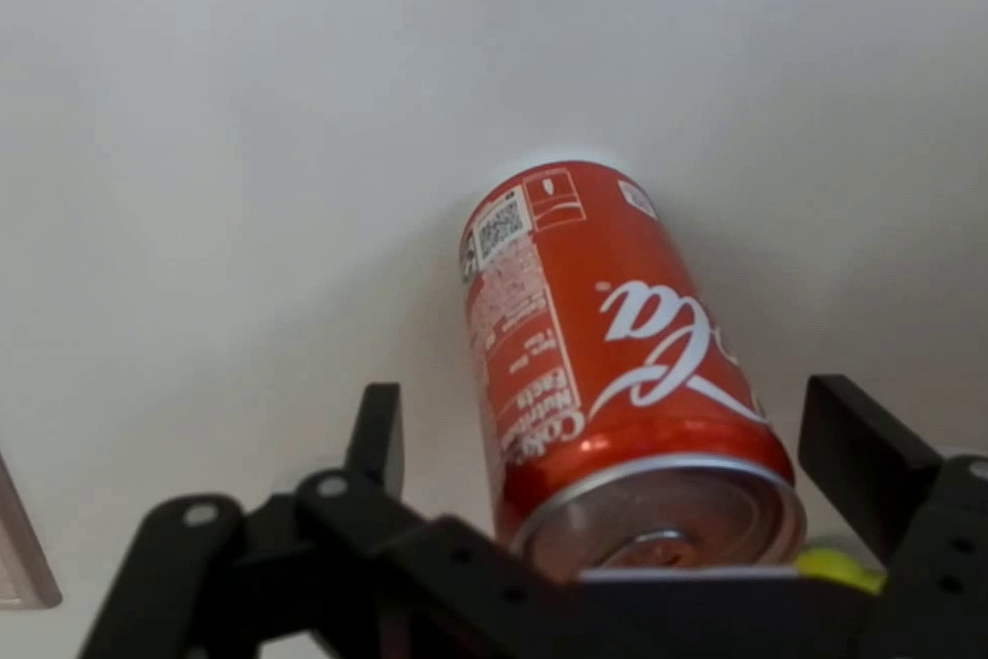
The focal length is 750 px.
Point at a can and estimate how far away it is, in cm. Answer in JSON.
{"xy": [639, 463], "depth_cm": 12.4}
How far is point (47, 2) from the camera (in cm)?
16.1
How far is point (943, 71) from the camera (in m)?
0.184
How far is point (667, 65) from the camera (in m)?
0.179
